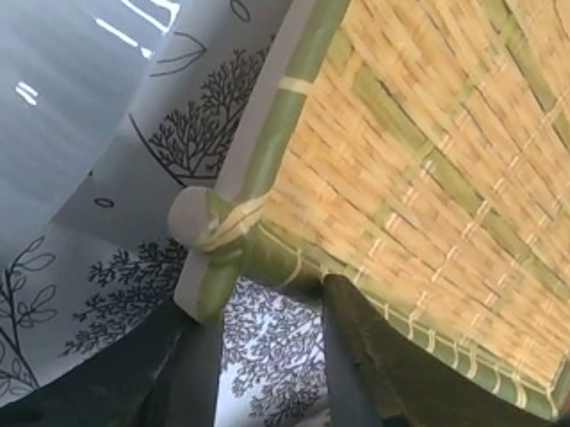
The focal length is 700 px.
How far is the point at (x=314, y=68) from where the picture was taken?
11.6 cm.

How far is the point at (x=433, y=402) from where the picture was taken?
8.1 cm.

How far is the point at (x=310, y=50) from where the picture was taken?
11.5 cm.

How far is the point at (x=73, y=31) from where the picture was taken?
6.8 cm.

How far is the point at (x=66, y=349) from where the picture was taken?
13.6 cm.

How far is the point at (x=38, y=182) from where the picture was taken?
7.3 cm.

